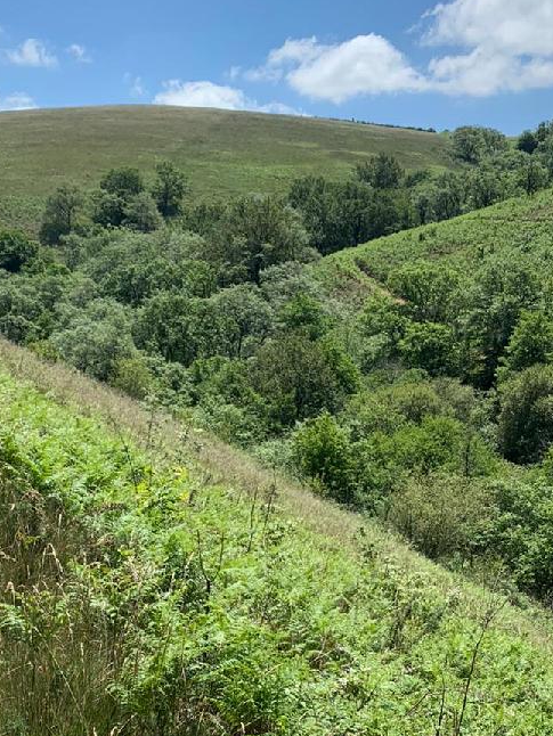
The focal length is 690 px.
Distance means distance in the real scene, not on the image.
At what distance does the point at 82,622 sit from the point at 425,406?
43.6 meters

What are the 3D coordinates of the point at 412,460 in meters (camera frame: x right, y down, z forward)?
(7.16, 5.08, 37.48)

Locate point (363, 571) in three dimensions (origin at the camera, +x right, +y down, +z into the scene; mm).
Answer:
(1223, 2896, 9668)

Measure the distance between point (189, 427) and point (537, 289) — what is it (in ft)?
157

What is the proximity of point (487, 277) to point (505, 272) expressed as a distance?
1.44 metres

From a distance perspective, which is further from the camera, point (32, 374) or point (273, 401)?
point (273, 401)

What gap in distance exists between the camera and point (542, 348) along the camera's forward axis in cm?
5221

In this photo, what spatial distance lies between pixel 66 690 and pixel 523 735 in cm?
450

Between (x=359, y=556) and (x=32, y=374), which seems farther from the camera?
(x=32, y=374)

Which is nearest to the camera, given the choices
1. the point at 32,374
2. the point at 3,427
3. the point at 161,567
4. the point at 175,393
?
the point at 161,567

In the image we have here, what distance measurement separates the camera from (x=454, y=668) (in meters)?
6.90

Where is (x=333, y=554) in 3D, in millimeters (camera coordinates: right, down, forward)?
(900, 2976, 10839)

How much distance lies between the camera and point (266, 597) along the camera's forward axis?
16.3ft

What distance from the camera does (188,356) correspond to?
51.9m

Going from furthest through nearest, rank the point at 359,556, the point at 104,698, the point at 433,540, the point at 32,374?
the point at 433,540
the point at 32,374
the point at 359,556
the point at 104,698

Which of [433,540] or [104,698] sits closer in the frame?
[104,698]

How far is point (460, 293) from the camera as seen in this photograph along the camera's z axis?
210 feet

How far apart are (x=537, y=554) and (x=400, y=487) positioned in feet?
24.1

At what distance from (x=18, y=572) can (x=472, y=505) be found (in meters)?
27.0

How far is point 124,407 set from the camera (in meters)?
17.5

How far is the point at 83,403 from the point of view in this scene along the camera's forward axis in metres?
14.2

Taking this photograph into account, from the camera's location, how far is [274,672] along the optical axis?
3641 mm

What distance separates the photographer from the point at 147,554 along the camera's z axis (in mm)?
4338
